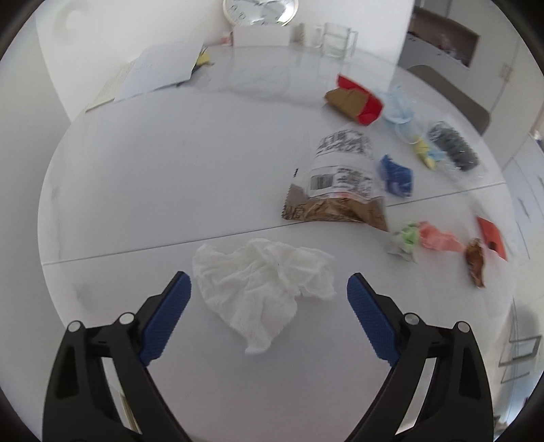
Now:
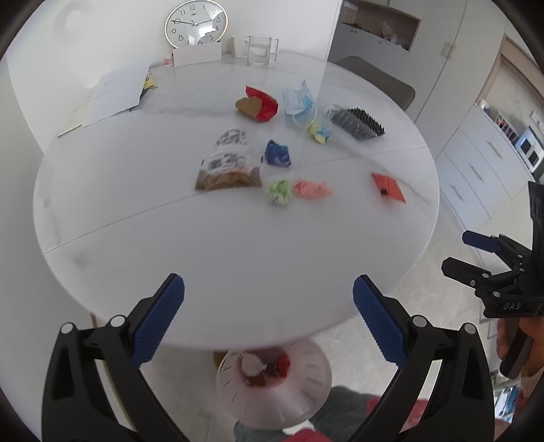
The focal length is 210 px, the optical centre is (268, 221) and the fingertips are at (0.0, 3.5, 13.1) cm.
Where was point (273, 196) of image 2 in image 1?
[405, 247]
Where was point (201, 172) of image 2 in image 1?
[294, 189]
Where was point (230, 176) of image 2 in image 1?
[340, 203]
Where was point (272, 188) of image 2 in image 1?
[405, 236]
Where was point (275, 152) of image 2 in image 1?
[397, 175]
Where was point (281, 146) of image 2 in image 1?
[403, 168]
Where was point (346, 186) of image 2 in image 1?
[461, 233]
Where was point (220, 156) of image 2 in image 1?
[331, 170]
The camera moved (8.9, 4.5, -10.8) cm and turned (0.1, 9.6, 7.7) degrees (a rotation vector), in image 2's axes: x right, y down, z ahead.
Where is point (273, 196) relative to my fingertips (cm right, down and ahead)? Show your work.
Same point in image 1: (405, 247)
Lens distortion: too large to triangulate
Depth ~ 28.7 cm
Right of the camera = (x - centre x) * depth / focal length = (273 - 268) * 28.7 / 210 = 0.7 cm
Down from the camera = (y - centre y) * depth / focal length = (196 - 221) * 28.7 / 210 = -3.4 cm
From the fingertips = (right, down, depth) - fingertips = (0.7, -3.4, 28.7) - (0.0, 3.5, 13.1) = (0.7, -6.9, 15.6) cm
Would the fingertips close on that exact spot? no
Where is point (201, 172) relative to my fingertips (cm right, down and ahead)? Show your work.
Same point in image 1: (294, 189)
Lens distortion: too large to triangulate
Depth ~ 30.1 cm
Right of the camera ~ -10.2 cm
Down from the camera ~ -7.5 cm
From the fingertips = (right, down, depth) - fingertips = (-10.2, -7.5, 30.1) - (0.0, 3.5, 13.1) = (-10.2, -11.0, 17.0) cm
Would the fingertips close on that exact spot? no
